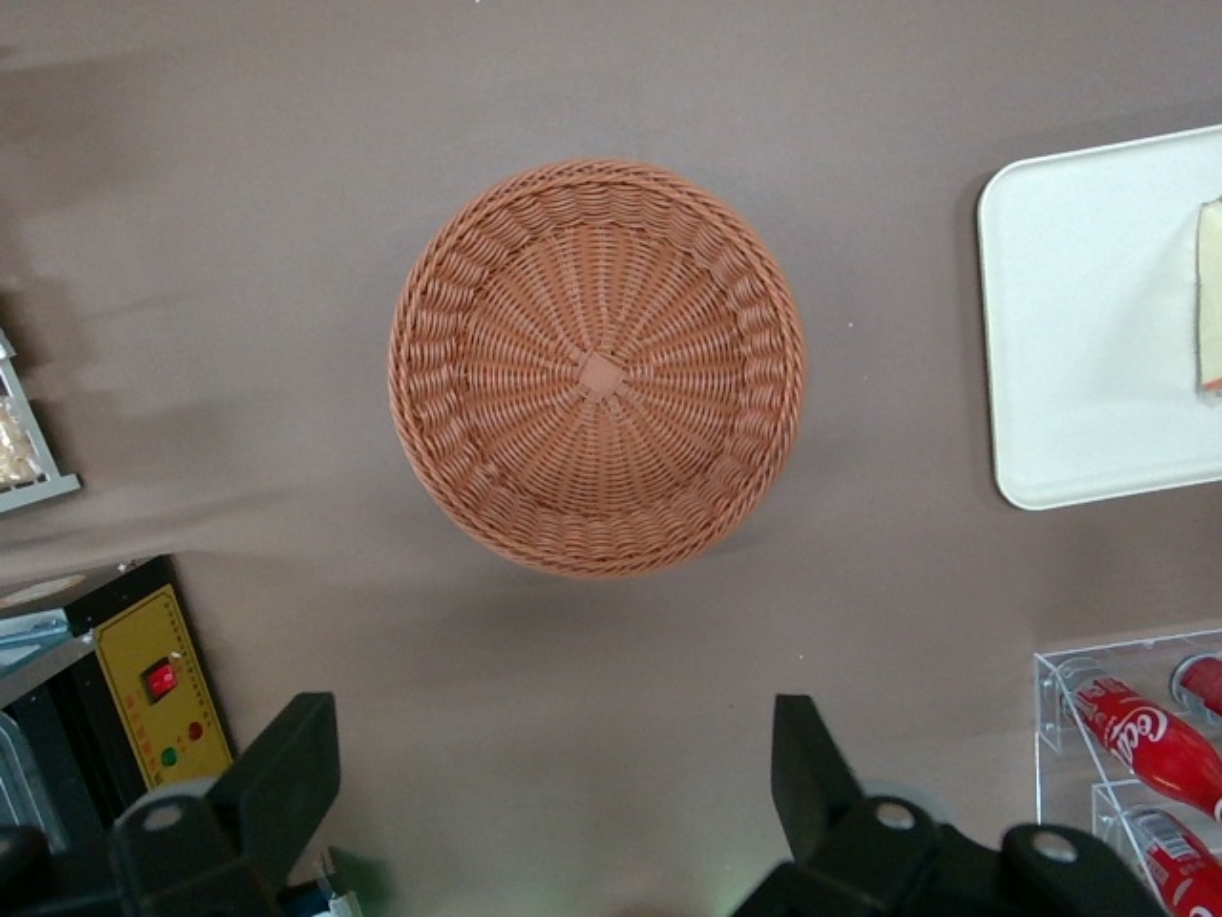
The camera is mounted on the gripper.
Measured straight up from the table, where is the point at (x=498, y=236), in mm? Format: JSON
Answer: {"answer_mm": 32}
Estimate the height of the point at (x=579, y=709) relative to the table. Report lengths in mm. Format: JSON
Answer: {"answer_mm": 0}
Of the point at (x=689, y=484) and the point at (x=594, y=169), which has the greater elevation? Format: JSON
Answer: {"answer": "point at (x=594, y=169)"}
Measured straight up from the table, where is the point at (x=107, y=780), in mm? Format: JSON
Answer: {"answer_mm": 117}
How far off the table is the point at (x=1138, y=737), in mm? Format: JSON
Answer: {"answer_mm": 97}
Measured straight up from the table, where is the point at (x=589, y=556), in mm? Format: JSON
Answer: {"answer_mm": 49}
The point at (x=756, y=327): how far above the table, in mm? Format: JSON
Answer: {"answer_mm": 30}
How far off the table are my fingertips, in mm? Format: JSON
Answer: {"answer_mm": 427}
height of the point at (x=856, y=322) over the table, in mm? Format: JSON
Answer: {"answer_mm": 0}
